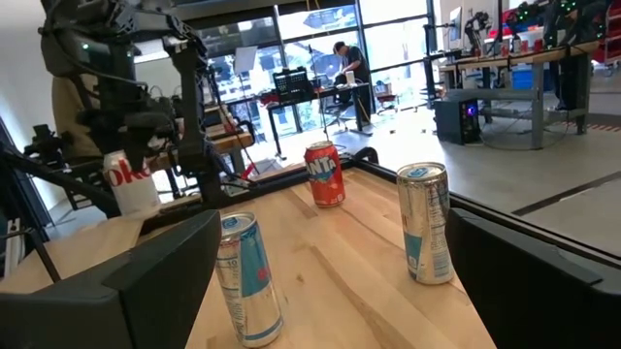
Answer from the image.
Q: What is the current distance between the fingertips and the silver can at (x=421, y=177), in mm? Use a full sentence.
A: The gap from the gripper tips to the silver can at (x=421, y=177) is around 241 mm.
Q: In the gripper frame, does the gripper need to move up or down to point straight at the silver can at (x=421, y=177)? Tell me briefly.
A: Shift down.
